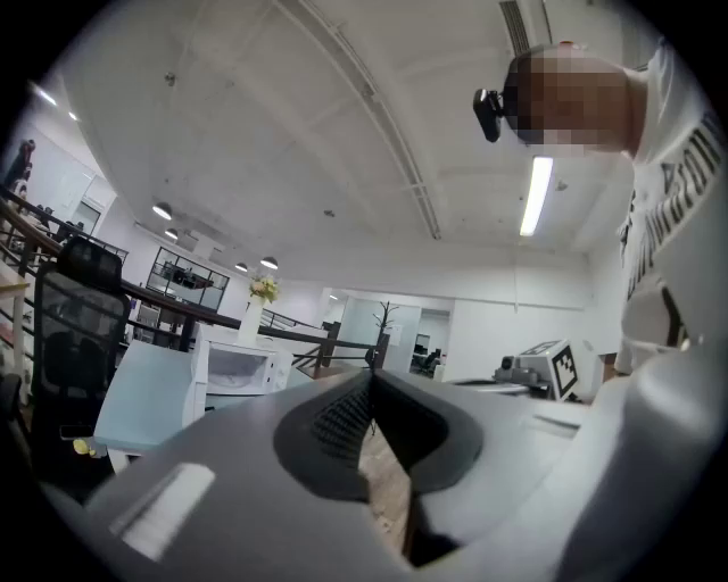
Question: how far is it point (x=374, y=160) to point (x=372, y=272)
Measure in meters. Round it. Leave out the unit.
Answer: 2.24

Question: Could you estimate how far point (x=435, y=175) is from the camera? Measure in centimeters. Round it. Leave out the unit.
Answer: 205

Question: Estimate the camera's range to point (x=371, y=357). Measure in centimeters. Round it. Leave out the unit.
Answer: 237

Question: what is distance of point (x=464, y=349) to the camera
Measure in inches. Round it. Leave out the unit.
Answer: 103

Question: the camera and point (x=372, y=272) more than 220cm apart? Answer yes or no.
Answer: yes

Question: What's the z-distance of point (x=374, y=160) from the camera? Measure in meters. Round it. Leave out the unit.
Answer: 2.21

